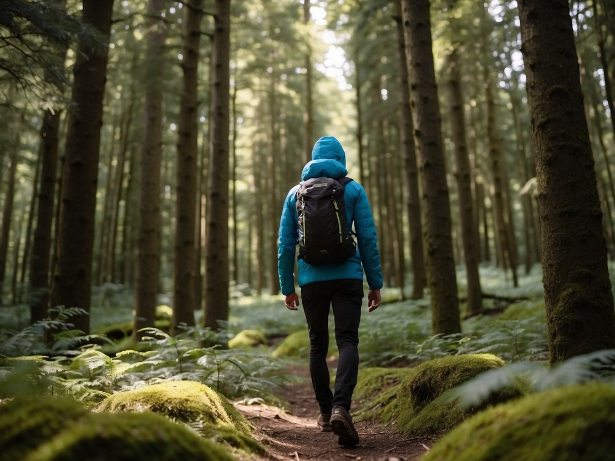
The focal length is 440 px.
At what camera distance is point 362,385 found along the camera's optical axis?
608 centimetres

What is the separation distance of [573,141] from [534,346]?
10.4 ft

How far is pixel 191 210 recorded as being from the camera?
8793mm

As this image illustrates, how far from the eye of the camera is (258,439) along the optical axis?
343 centimetres

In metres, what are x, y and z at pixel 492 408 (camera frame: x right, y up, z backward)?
(0.86, -0.83, -2.03)

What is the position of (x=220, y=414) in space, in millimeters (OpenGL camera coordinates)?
(-626, -1332, -3195)

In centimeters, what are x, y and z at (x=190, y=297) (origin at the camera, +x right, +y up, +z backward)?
(-233, -133, -880)

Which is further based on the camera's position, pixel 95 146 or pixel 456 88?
pixel 456 88

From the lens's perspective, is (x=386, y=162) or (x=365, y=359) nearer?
(x=365, y=359)

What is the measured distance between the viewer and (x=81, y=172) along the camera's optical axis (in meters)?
6.05

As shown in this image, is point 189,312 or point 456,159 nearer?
point 189,312

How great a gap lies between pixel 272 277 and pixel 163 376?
19101 millimetres

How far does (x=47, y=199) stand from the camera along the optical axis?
30.7ft

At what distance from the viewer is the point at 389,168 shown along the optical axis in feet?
72.9

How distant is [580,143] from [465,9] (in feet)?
29.9

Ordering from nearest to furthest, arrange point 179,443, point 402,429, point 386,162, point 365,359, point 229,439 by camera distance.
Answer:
point 179,443
point 229,439
point 402,429
point 365,359
point 386,162

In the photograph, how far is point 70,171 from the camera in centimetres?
604

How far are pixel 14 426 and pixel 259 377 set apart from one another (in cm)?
409

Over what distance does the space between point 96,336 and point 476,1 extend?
38.0ft

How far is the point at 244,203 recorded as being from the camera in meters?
31.4

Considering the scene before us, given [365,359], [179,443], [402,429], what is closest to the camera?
[179,443]

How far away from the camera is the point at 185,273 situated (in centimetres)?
876

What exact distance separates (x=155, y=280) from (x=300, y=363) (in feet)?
12.5
